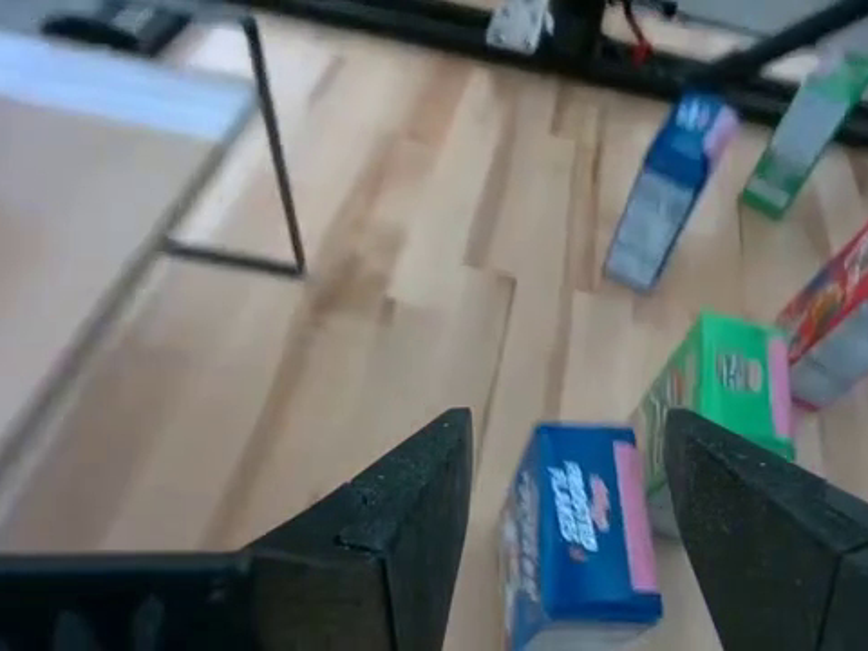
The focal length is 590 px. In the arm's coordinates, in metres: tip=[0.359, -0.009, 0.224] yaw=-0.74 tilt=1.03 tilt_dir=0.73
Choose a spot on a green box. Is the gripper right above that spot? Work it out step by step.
Green box: at (830, 91)
Spot straight below the gripper: below the image
Offset right in the image: about 0.244 m
Offset up in the image: about 0.360 m
Image right, in the arm's axes = (cos(yaw), sin(yaw)) = (cos(-0.74), sin(-0.74)) = (0.738, -0.674)
Image up, in the arm's axes = (-sin(yaw), cos(yaw)) = (0.674, 0.738)
Move = offset right * image right + offset up * image up = 0.244 * (0.738, -0.674) + 0.360 * (0.674, 0.738) = (0.423, 0.101) m
Target = tip + move = (0.359, -0.009) + (0.423, 0.101) = (0.782, 0.092) m
Distance to move = sqrt(0.423^2 + 0.101^2) = 0.435 m
Lined up (within 0.02 m)? 0.435 >= 0.02, so no
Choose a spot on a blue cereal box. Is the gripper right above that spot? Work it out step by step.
Blue cereal box: at (698, 129)
Spot straight below the gripper: below the image
Offset right in the image: about 0.121 m
Offset up in the image: about 0.274 m
Image right, in the arm's axes = (cos(yaw), sin(yaw)) = (cos(-0.74), sin(-0.74)) = (0.738, -0.674)
Image up, in the arm's axes = (-sin(yaw), cos(yaw)) = (0.674, 0.738)
Move = offset right * image right + offset up * image up = 0.121 * (0.738, -0.674) + 0.274 * (0.674, 0.738) = (0.274, 0.121) m
Target = tip + move = (0.359, -0.009) + (0.274, 0.121) = (0.633, 0.112) m
Distance to move = sqrt(0.274^2 + 0.121^2) = 0.300 m
Lined up (within 0.02 m)? 0.300 >= 0.02, so no
